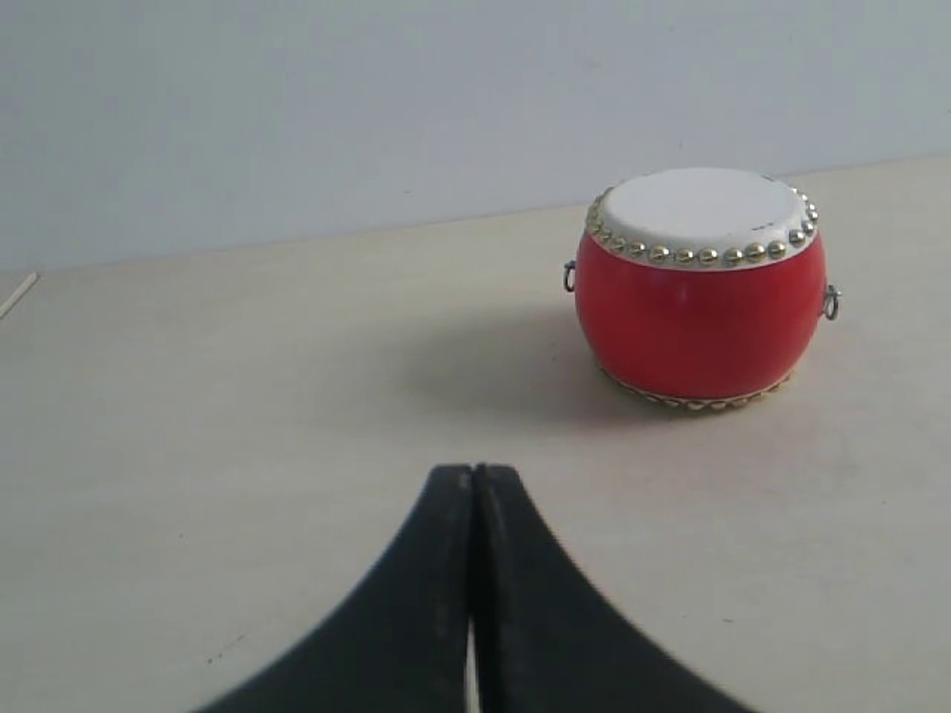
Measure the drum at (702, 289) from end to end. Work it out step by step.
True span: about 14.3 cm
Opposite edges: (669, 171), (735, 404)
Span in the image = sqrt((735 - 669)^2 + (404 - 171)^2) = 242 px
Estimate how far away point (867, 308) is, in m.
0.49
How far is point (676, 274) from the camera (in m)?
0.37
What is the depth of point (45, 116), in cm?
61.2
